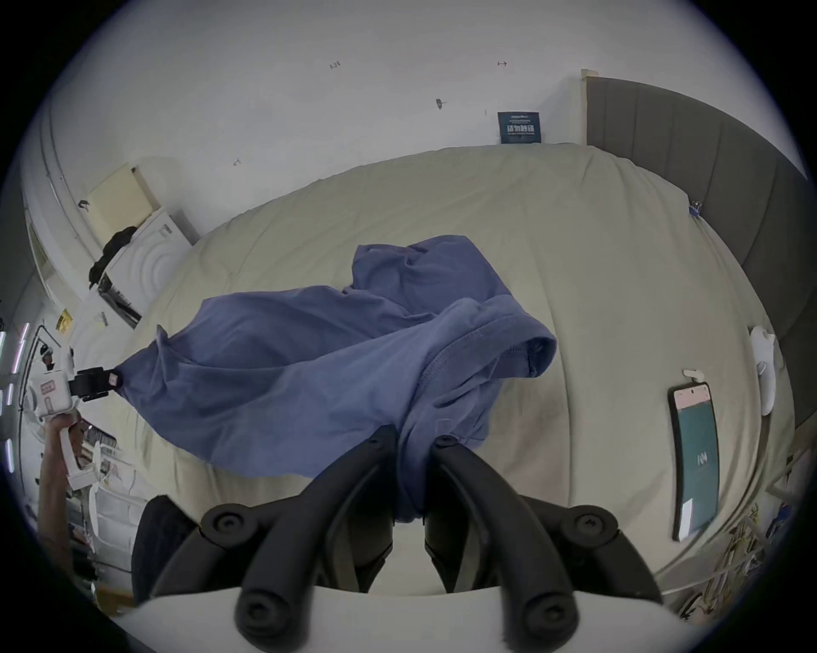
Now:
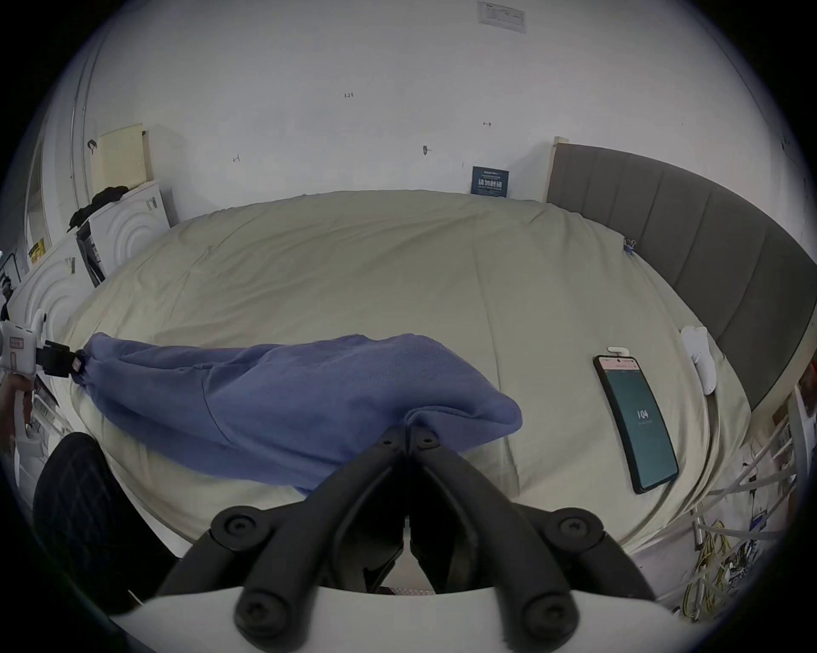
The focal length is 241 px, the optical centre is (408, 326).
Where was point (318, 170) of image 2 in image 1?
[326, 151]
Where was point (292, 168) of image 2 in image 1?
[299, 155]
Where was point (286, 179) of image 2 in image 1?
[295, 168]
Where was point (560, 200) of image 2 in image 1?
[603, 142]
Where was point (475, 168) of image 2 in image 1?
[500, 115]
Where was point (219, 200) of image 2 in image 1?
[232, 206]
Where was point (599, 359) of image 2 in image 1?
[674, 393]
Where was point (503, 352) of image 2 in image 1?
[579, 403]
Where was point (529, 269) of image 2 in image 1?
[599, 261]
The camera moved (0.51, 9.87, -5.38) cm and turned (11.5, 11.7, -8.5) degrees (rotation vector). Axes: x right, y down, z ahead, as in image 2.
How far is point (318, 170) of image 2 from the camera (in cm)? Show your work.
Same point in image 1: (326, 151)
Lens distortion: too large to triangulate
Estimated depth ≈ 94.2 cm
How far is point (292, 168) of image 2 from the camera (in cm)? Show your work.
Same point in image 1: (299, 155)
Lens distortion: too large to triangulate
Estimated depth ≈ 92.3 cm
